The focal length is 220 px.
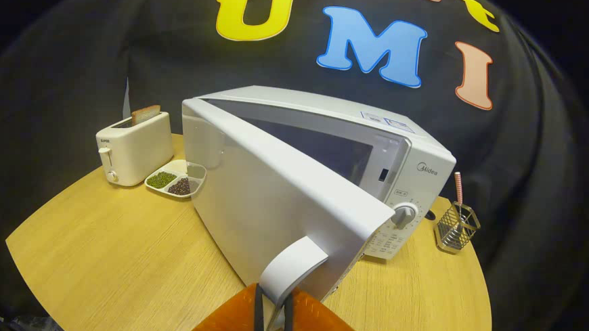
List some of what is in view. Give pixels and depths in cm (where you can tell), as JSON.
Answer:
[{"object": "white microwave door", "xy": [277, 212]}, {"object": "wire basket", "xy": [457, 226]}, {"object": "wooden table", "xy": [120, 266], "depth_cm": 25.2}, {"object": "door handle", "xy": [292, 272], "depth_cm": 10.4}]

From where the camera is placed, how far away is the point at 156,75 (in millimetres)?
765

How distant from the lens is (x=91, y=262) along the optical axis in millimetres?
233

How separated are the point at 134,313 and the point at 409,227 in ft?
1.484

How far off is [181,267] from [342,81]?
730 mm

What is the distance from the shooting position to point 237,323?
73mm

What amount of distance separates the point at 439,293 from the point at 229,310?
0.402m

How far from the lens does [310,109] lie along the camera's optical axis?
297 millimetres

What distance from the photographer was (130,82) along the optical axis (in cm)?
78.6

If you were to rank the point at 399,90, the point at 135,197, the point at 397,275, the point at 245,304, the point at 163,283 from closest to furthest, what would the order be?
the point at 245,304 → the point at 163,283 → the point at 397,275 → the point at 135,197 → the point at 399,90

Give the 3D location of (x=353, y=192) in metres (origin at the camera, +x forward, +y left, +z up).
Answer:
(0.117, -0.032, -0.016)

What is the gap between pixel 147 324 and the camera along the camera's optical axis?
17.5 centimetres

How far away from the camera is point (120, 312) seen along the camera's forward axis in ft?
0.573

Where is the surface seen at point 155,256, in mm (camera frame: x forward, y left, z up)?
(291, 236, -168)

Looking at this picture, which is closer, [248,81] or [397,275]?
[397,275]

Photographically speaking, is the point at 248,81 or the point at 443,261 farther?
the point at 248,81

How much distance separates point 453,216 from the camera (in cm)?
44.7

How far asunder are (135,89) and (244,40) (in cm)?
59.4
